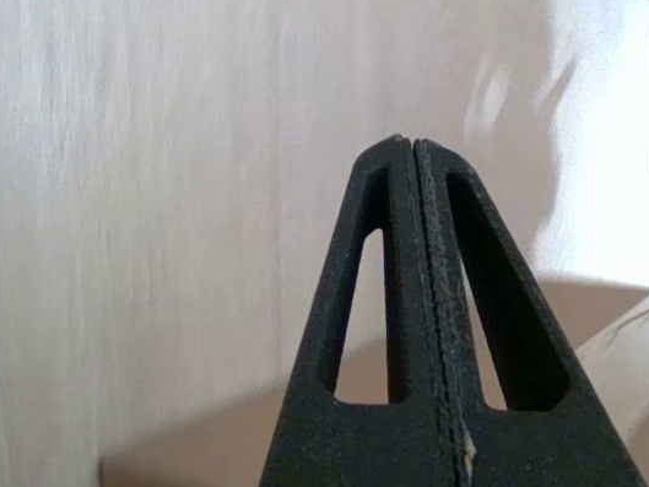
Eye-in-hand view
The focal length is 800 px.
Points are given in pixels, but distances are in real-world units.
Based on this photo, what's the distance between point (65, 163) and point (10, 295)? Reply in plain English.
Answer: The vector from point (65, 163) to point (10, 295) has a length of 3.7 cm.
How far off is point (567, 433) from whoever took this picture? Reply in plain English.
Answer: Judging by eye, point (567, 433) is 7.8 cm from the camera.
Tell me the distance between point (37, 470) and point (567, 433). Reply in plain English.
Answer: A straight line from point (37, 470) to point (567, 433) would be 16.6 cm long.
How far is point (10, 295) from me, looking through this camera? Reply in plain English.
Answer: Point (10, 295) sits 20.0 cm from the camera.
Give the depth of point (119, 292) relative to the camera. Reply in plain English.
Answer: From the viewpoint of this photo, point (119, 292) is 23.0 cm away.
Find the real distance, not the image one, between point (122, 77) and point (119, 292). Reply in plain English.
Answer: The vector from point (122, 77) to point (119, 292) has a length of 6.1 cm.
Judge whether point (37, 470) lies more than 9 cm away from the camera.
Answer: yes
